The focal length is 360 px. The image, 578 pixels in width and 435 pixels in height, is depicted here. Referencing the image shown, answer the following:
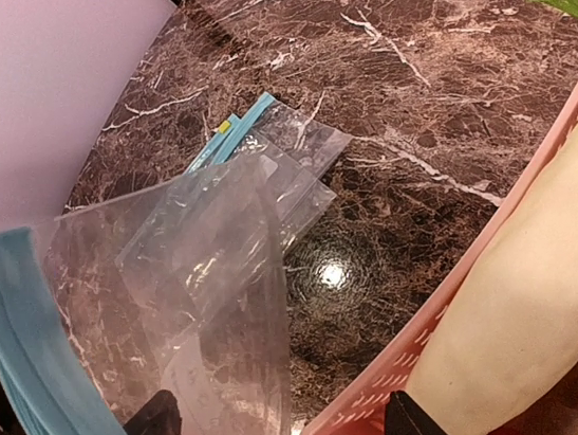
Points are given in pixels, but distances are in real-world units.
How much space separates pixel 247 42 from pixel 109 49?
0.380m

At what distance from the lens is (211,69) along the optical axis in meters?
0.477

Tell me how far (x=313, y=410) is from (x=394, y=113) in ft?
0.807

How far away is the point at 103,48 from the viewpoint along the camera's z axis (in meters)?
0.625

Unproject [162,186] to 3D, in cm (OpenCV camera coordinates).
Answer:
(-15.2, -3.7, 41.7)

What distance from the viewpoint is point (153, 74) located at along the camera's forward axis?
58.3 centimetres

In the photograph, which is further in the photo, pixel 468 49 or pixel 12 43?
pixel 12 43

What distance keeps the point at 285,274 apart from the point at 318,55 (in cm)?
24.1

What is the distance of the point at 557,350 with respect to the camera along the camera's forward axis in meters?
0.104

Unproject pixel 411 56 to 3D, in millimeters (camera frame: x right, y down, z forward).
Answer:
(116, -152, 307)

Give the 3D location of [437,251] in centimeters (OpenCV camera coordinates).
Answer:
(10.3, 2.3, 23.6)

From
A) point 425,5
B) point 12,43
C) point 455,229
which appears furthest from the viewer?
point 12,43

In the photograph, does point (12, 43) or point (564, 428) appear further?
point (12, 43)

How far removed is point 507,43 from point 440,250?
0.659ft

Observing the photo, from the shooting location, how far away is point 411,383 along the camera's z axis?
141mm

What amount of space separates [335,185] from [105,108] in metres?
0.587

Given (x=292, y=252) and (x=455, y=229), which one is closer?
(x=455, y=229)

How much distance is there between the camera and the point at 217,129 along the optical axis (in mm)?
413

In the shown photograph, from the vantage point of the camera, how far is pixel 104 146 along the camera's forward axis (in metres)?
0.579

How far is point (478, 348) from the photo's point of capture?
0.390 ft

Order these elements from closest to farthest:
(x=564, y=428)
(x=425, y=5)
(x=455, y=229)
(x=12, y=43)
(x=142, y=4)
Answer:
(x=564, y=428), (x=455, y=229), (x=425, y=5), (x=12, y=43), (x=142, y=4)

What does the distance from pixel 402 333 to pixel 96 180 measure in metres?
0.555

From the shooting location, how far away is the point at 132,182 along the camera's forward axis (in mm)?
474
